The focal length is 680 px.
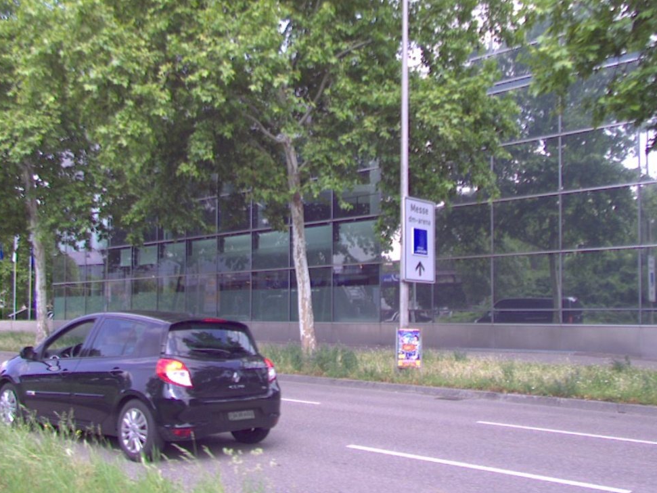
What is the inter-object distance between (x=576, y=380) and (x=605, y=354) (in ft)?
25.6

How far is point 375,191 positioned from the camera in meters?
15.6

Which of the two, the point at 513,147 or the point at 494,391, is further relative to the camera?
the point at 513,147

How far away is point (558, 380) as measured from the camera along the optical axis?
46.1 ft

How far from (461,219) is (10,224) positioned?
22675 mm

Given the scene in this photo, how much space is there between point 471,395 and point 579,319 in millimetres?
11068

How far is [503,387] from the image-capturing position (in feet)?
44.4

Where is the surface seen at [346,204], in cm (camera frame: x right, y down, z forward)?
(45, -104, 1767)

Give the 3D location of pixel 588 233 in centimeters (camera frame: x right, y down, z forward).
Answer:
(1209, -53, 3189)

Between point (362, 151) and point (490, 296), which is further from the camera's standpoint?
point (490, 296)

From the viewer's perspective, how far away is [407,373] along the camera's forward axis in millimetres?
5237

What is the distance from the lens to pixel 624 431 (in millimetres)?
9558

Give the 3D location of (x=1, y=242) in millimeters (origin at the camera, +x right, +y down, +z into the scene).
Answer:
(-17840, -211, 36465)

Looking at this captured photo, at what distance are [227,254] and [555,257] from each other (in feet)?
91.7

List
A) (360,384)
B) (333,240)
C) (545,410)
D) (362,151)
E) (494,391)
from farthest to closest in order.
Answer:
(333,240)
(362,151)
(494,391)
(545,410)
(360,384)

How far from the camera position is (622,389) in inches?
489

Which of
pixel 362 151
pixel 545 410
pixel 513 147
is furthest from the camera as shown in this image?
pixel 513 147

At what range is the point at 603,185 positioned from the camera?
2726 centimetres

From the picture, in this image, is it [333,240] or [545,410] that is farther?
[333,240]

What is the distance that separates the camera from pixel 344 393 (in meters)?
4.74

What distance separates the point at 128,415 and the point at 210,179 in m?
13.2

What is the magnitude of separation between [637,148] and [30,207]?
24.0 meters

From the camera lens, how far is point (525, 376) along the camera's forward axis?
16150mm
